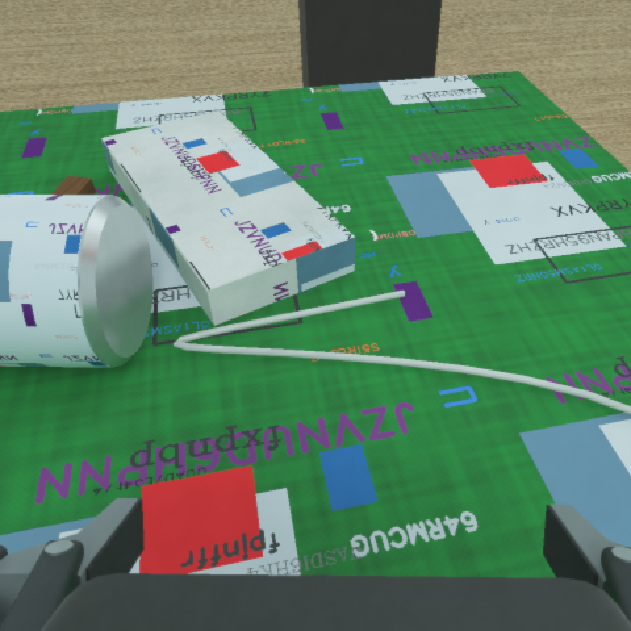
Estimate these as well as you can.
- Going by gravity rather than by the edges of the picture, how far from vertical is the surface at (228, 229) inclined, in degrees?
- Approx. 90 degrees.
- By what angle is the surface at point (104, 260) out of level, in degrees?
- Approx. 90 degrees.
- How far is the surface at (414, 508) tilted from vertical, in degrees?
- Approx. 90 degrees.
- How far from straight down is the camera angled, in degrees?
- Approx. 47 degrees.
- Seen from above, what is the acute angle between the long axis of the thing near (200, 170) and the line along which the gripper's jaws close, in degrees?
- Approx. 57 degrees.
